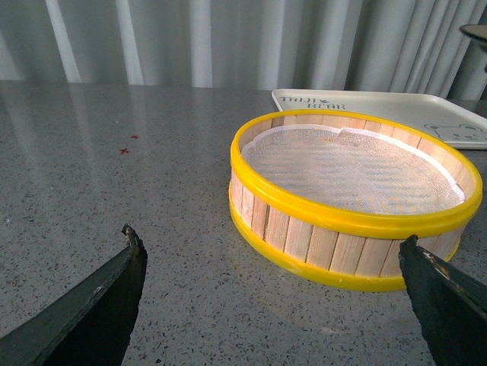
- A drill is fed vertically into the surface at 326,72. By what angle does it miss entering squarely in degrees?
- 89 degrees
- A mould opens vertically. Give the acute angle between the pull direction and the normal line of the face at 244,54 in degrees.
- 88 degrees
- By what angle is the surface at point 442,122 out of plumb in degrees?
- 89 degrees
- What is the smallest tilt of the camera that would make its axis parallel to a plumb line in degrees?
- 59 degrees
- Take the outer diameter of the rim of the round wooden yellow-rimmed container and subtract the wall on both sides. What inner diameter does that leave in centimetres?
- 21.2 centimetres
